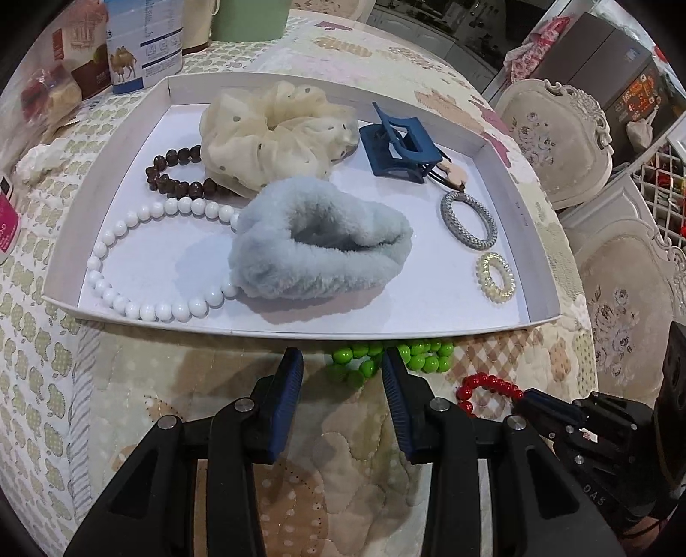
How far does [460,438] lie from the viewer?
2.39 inches

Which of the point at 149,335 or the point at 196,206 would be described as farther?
the point at 196,206

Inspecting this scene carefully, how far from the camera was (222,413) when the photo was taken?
0.073m

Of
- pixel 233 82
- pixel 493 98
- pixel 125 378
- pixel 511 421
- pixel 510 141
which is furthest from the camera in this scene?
pixel 493 98

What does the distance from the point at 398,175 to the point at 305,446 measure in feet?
0.644

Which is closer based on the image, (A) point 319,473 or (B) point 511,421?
(B) point 511,421

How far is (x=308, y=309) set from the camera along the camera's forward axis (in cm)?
13.4

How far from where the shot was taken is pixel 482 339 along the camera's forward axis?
0.165 metres

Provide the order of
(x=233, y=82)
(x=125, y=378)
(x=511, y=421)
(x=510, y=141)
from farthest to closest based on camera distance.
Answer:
(x=510, y=141) → (x=233, y=82) → (x=125, y=378) → (x=511, y=421)

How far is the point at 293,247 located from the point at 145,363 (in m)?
0.097

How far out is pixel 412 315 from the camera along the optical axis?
0.152 m

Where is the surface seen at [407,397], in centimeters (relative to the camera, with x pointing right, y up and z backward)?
(2.2, -3.8, -8.4)

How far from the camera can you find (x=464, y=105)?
0.352 meters

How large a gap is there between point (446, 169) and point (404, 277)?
0.133m

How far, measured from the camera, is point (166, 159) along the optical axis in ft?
0.441

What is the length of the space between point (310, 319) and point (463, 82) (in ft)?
2.222

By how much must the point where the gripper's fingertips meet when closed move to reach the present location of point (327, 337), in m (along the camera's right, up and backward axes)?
(-0.007, 0.013, 0.015)

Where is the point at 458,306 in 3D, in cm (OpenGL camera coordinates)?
(7.8, -1.3, -16.5)

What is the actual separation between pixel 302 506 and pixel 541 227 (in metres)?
0.373

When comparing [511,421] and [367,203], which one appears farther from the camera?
[367,203]

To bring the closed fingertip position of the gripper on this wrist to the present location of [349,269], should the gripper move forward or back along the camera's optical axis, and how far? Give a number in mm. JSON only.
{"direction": "back", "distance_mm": 28}

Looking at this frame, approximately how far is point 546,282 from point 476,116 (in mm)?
349

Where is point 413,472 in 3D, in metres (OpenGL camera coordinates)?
(0.040, -0.104, -0.118)

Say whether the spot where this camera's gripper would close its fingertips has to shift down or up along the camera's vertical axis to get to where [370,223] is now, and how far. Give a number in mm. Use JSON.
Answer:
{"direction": "up", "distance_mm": 63}

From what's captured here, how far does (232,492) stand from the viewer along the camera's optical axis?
1.71 inches

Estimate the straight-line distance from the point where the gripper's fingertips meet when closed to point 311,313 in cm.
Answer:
2.7

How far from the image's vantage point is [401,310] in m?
0.151
